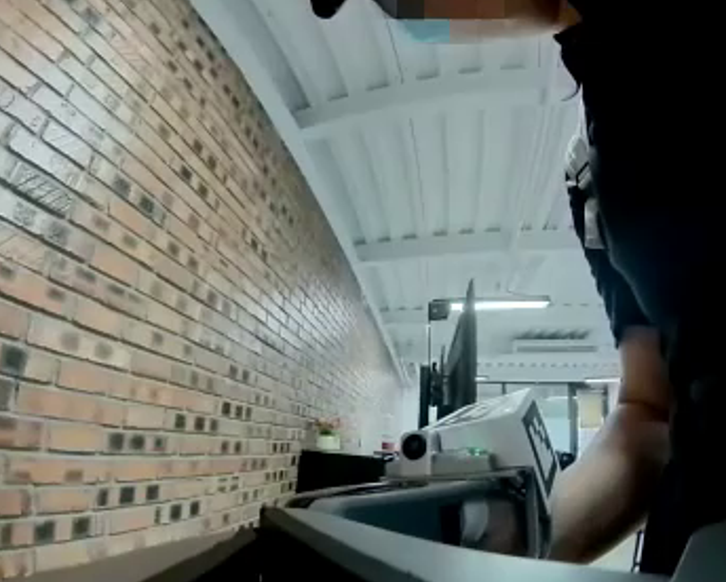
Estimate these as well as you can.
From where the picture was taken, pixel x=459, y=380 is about 1.21 m away.
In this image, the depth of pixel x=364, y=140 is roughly 2.13 m.
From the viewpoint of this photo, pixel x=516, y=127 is 2.08 m away.
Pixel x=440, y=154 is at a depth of 2.31 m.
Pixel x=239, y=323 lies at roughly 1.02 m from the camera.
